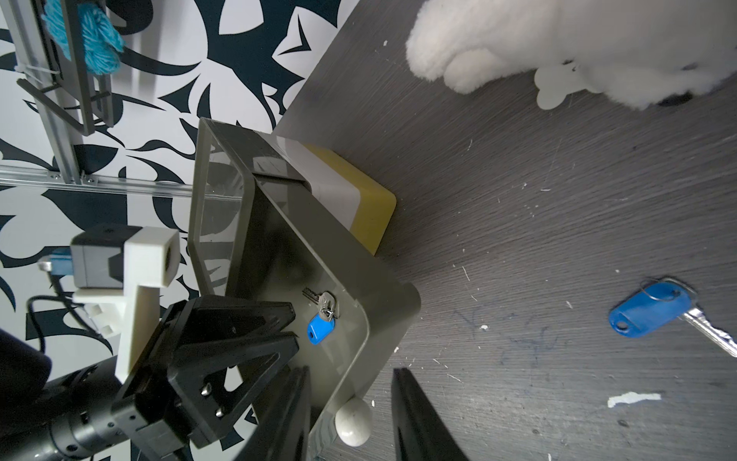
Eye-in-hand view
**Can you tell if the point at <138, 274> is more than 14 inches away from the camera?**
no

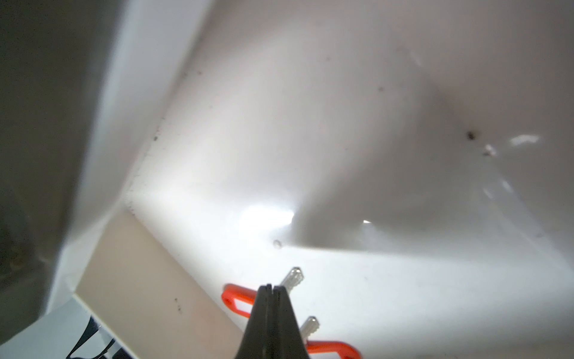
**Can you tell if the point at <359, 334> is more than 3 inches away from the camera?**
yes

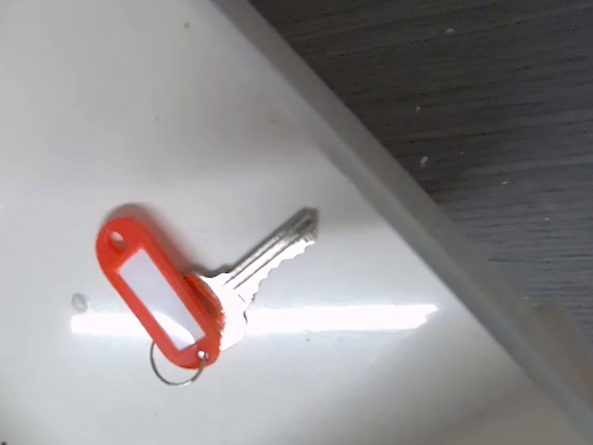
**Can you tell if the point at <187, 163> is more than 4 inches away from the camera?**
yes

